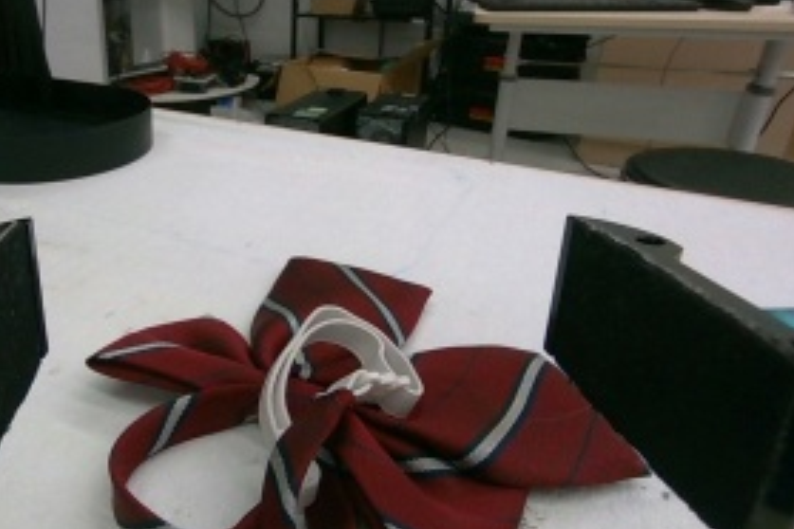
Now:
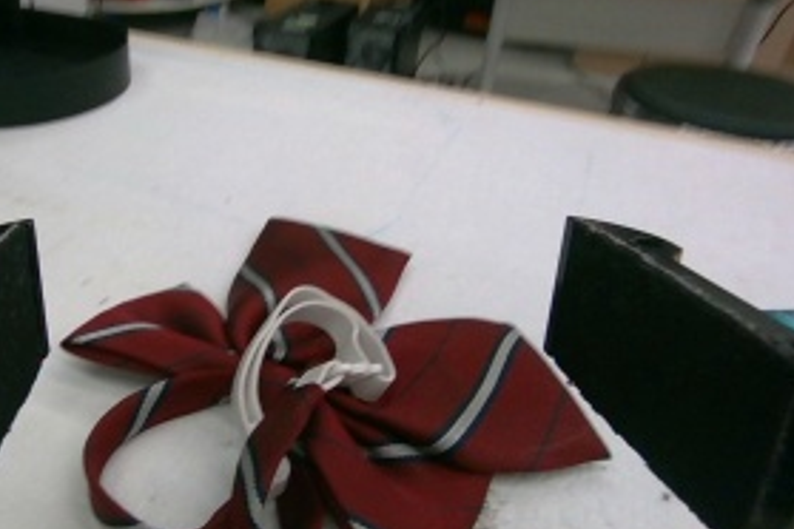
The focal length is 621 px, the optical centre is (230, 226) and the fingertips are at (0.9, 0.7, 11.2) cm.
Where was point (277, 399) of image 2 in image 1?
[305, 409]
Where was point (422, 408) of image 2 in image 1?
[452, 423]
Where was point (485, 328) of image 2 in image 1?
[510, 354]
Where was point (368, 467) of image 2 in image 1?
[400, 475]
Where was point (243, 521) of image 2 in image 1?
[275, 516]
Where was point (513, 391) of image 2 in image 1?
[543, 411]
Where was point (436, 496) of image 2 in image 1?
[472, 508]
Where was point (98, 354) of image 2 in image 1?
[122, 370]
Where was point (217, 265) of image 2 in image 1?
[240, 300]
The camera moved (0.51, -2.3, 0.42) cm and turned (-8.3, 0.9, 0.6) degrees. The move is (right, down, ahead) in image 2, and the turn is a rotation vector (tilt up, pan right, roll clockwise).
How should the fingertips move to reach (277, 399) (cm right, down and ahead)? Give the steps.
Same point in image 1: (305, 409)
Lens distortion: small
Corrected for the turn = (305, 409) rotated by (8.3, -0.9, -0.6) degrees = (294, 314)
Disparity in y = 314 − 399 = -85 px
Pixels from centre = 314 − 226 = 88 px
Depth = (focal length × move down − pixels from centre × move ahead) ÷ disparity = (621 × (-2.3) − 88 × 0.42) ÷ (-85) = (-1428.3 − 36.96) ÷ (-85) = -1465.26 ÷ (-85) = 17.2 cm
Right of the camera = (x − centre x) × depth ÷ focal length = (277 − 230) × 17.2 ÷ 621 = 1.3 cm
Down from the camera = (y − centre y) × depth ÷ focal length = (399 − 226) × 17.2 ÷ 621 = 4.8 cm
Offset = (right, down, depth) − fingertips = (1.3, 4.8, 17.2) − (0.9, 0.7, 11.2) = (0.4, 4.1, 6.0) cm
Would closing now pinch that exact spot? no
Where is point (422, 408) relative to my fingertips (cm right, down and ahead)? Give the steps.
Same point in image 1: (452, 423)
Lens distortion: small
Corrected for the turn = (452, 423) rotated by (8.3, -0.9, -0.6) degrees = (435, 325)
Disparity in y = 325 − 408 = -83 px
Pixels from centre = 325 − 226 = 99 px
Depth = (focal length × move down − pixels from centre × move ahead) ÷ disparity = (621 × (-2.3) − 99 × 0.42) ÷ (-83) = (-1428.3 − 41.58) ÷ (-83) = -1469.88 ÷ (-83) = 17.7 cm
Right of the camera = (x − centre x) × depth ÷ focal length = (422 − 230) × 17.7 ÷ 621 = 5.5 cm
Down from the camera = (y − centre y) × depth ÷ focal length = (408 − 226) × 17.7 ÷ 621 = 5.2 cm
Offset = (right, down, depth) − fingertips = (5.5, 5.2, 17.7) − (0.9, 0.7, 11.2) = (4.6, 4.5, 6.5) cm
Would closing now pinch that exact spot? no
